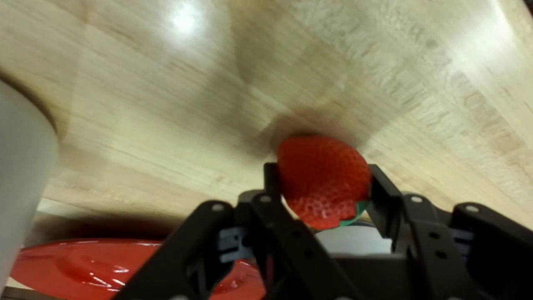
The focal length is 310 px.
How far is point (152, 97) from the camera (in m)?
0.138
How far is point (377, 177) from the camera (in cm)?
14.8
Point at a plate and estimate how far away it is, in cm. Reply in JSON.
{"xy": [79, 266], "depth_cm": 32.2}
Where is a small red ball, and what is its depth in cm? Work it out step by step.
Position in the image: (321, 175)
Endpoints: (318, 135), (333, 227)
Size in pixels = √((333 - 318)² + (227 - 135)²) = 93 px
Physical size ≈ 4.6 cm
Depth = focal length · physical size / size in pixels = 310 · 4.6 / 93 = 15.3 cm
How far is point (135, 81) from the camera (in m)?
0.131
